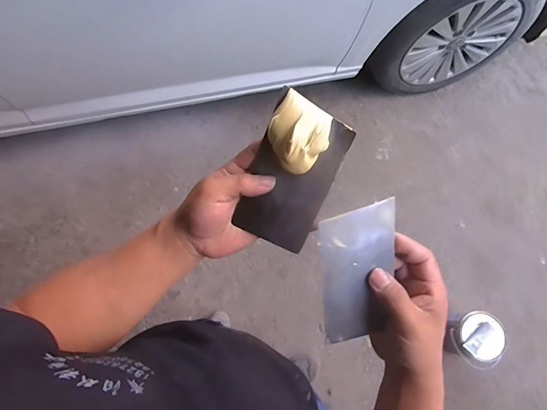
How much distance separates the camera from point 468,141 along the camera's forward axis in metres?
1.58

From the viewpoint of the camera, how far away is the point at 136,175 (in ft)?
4.97

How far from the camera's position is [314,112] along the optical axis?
0.991 feet

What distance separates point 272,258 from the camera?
4.587ft

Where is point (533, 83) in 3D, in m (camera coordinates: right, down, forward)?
(1.220, -0.571, 1.688)

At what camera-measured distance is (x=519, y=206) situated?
1.48 meters

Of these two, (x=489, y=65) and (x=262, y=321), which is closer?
(x=262, y=321)

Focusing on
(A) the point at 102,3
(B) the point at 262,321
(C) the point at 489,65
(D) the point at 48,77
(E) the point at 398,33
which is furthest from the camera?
(C) the point at 489,65

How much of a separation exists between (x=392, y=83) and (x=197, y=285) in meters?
1.17

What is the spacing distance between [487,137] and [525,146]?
0.15 meters

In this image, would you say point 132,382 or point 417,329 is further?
point 417,329

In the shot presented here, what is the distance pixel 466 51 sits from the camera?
1.48 meters

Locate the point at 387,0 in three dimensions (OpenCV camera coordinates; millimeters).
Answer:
(336, -603, 1061)

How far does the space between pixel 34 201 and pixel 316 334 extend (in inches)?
50.37

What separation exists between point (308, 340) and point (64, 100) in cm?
118.5

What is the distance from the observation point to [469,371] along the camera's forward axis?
1.37 metres

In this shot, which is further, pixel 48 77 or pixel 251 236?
pixel 48 77

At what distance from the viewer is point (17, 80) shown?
1.06 m

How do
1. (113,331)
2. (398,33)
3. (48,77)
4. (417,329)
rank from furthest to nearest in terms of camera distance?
(398,33), (48,77), (113,331), (417,329)

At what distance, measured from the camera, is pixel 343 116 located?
162.4 centimetres

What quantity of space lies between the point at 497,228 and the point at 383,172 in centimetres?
50.8

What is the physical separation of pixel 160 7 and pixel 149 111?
47.2 centimetres

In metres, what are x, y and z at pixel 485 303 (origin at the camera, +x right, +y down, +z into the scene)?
(0.849, 0.397, 1.445)
